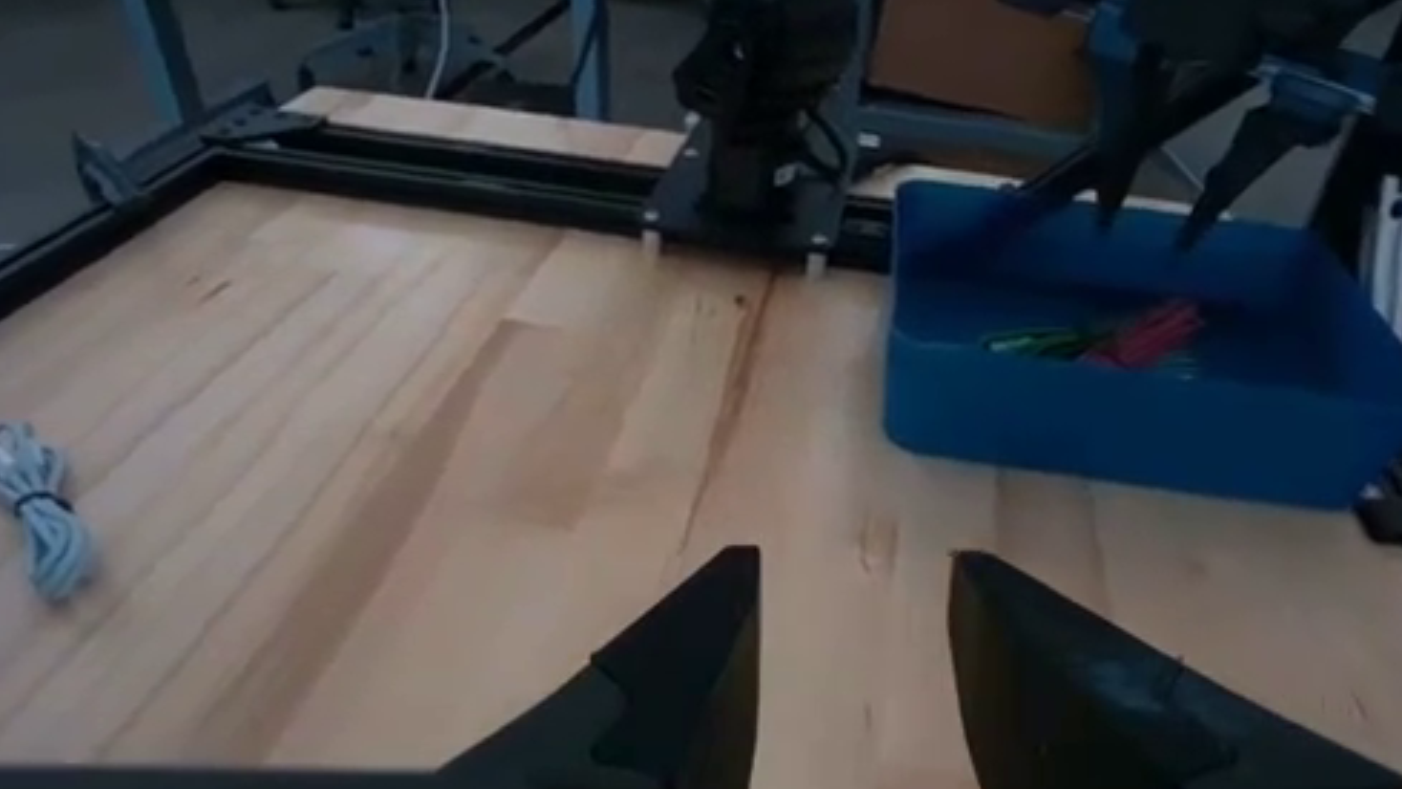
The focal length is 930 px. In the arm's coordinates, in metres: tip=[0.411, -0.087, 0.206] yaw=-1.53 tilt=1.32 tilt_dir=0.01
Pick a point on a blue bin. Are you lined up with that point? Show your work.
Blue bin: at (1305, 403)
Going straight down, the gripper lands: below the image
Offset right in the image ≈ 0.238 m
Offset up in the image ≈ 0.271 m
Image right, in the arm's axes = (cos(yaw), sin(yaw)) = (cos(-1.53), sin(-1.53)) = (0.041, -0.999)
Image up, in the arm's axes = (-sin(yaw), cos(yaw)) = (0.999, 0.041)
Move = offset right * image right + offset up * image up = 0.238 * (0.041, -0.999) + 0.271 * (0.999, 0.041) = (0.280, -0.227) m
Goal = tip + move = (0.411, -0.087) + (0.280, -0.227) = (0.691, -0.314) m
Length of the move = sqrt(0.280^2 + (-0.227)^2) = 0.360 m
Lined up (within 0.02 m)? 0.360 >= 0.02, so no
